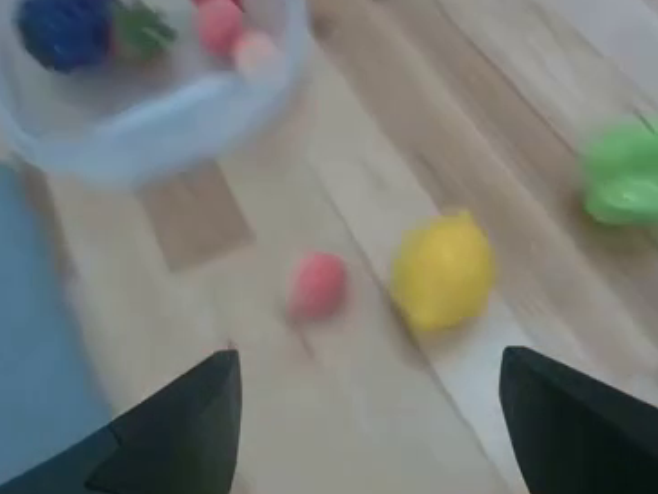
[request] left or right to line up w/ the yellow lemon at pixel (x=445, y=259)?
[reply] right
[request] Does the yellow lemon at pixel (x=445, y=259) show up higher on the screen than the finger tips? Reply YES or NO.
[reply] YES
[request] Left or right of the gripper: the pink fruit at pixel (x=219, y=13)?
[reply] left
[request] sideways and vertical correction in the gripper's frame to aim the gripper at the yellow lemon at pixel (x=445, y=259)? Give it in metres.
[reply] 0.041 m right; 0.025 m down
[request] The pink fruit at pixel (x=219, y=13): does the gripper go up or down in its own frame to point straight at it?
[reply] up
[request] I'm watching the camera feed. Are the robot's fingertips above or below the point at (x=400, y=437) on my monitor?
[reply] above
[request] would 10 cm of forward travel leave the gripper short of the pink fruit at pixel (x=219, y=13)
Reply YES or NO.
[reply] YES
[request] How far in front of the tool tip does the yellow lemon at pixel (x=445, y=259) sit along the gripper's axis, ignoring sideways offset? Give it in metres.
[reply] about 0.132 m
